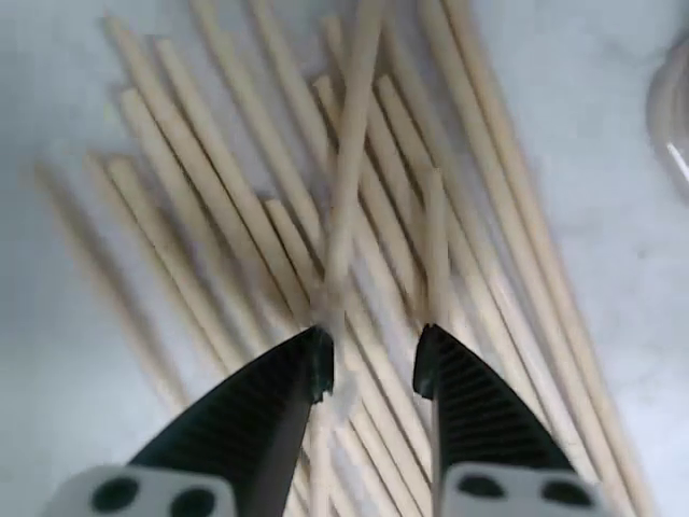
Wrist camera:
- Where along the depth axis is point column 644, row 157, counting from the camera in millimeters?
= 133
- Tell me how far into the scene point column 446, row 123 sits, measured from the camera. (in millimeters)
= 134
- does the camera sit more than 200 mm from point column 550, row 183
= No
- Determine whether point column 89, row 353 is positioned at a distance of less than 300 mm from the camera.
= Yes
